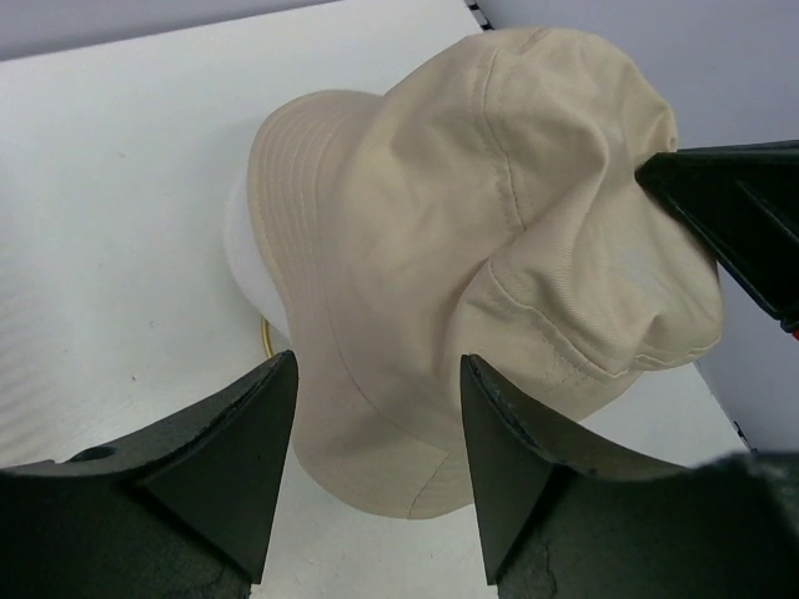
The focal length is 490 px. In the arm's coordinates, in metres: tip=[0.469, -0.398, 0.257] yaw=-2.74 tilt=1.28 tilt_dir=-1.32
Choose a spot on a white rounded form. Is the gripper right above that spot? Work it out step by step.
White rounded form: pixel (245, 256)
Going straight down, the gripper lands at: (303, 402)
Offset right in the picture ≈ -0.029 m
Offset up in the picture ≈ 0.085 m
Picture right, in the arm's axes = (cos(yaw), sin(yaw)) = (cos(-2.74), sin(-2.74)) = (-0.920, -0.391)
Picture up, in the arm's axes = (-sin(yaw), cos(yaw)) = (0.391, -0.920)
Move = offset right · picture right + offset up · picture up = -0.029 · (-0.920, -0.391) + 0.085 · (0.391, -0.920) = (0.060, -0.067) m
Goal = tip + move = (0.469, -0.398) + (0.060, -0.067) = (0.529, -0.465) m
Distance to move = √(0.060² + (-0.067)²) = 0.090 m
Lined up (within 0.02 m)? 0.090 ≥ 0.02, so no
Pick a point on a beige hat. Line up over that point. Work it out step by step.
Beige hat: pixel (499, 212)
Going straight down, the gripper lands at: (303, 402)
Offset right in the picture ≈ 0.042 m
Offset up in the picture ≈ 0.057 m
Picture right, in the arm's axes = (cos(yaw), sin(yaw)) = (cos(-2.74), sin(-2.74)) = (-0.920, -0.391)
Picture up, in the arm's axes = (-sin(yaw), cos(yaw)) = (0.391, -0.920)
Move = offset right · picture right + offset up · picture up = 0.042 · (-0.920, -0.391) + 0.057 · (0.391, -0.920) = (-0.016, -0.069) m
Goal = tip + move = (0.469, -0.398) + (-0.016, -0.069) = (0.453, -0.467) m
Distance to move = √((-0.016)² + (-0.069)²) = 0.071 m
Lined up before the move (within 0.02 m)? 0.071 ≥ 0.02, so no
